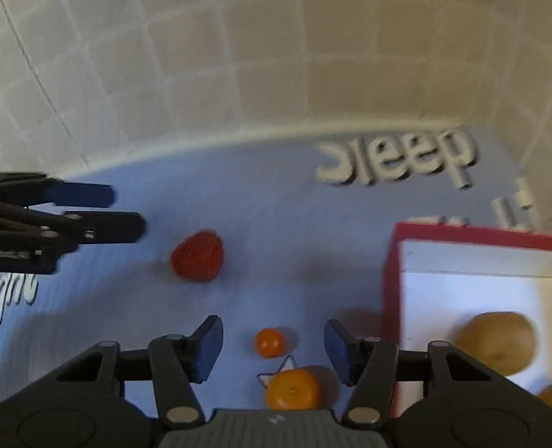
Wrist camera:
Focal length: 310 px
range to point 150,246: 0.293 metres
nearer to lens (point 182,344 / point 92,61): point 182,344
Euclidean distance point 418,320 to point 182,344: 0.199 metres
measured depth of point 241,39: 0.260 metres
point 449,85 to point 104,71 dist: 0.385 metres
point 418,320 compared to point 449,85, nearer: point 418,320
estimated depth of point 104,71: 0.267 metres
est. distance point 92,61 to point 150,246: 0.213 metres
